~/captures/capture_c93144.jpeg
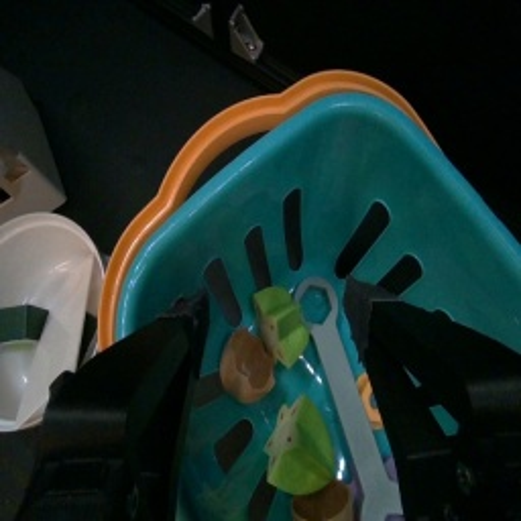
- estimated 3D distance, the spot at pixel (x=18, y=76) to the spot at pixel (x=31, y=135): 11.3 cm
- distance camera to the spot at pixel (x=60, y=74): 34.5 cm
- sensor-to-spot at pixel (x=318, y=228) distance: 24.7 cm
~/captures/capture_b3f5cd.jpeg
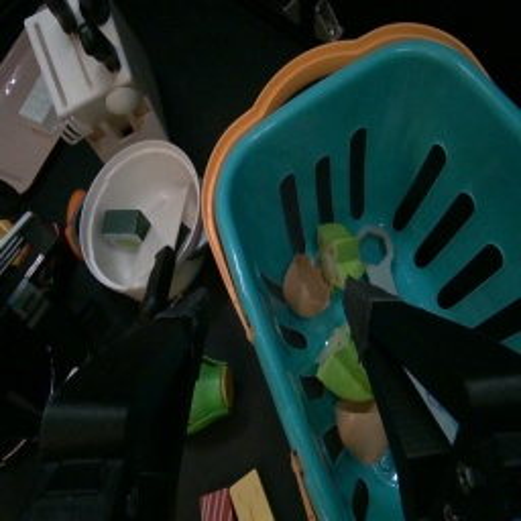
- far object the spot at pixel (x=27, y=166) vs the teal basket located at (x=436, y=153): the spot at pixel (x=27, y=166)
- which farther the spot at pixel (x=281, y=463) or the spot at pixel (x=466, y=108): the spot at pixel (x=281, y=463)
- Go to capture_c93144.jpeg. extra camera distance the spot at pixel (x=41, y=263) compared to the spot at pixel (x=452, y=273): 8.4 cm
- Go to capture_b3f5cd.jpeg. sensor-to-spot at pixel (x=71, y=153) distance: 40.5 cm
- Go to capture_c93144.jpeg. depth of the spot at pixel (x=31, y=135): 28.1 cm
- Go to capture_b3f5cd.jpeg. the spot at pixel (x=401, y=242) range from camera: 29.4 cm
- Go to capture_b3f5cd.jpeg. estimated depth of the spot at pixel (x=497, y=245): 21.6 cm
